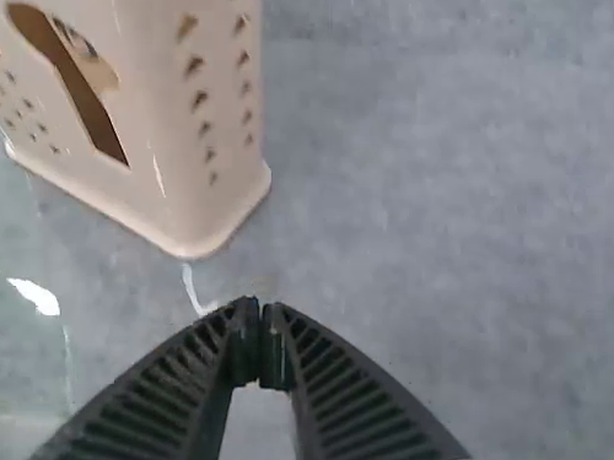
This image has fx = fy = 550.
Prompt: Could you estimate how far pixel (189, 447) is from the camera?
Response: 85 millimetres.

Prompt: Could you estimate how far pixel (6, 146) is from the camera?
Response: 300 millimetres.

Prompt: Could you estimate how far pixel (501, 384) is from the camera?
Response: 239 millimetres.

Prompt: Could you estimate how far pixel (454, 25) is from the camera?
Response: 361 millimetres.

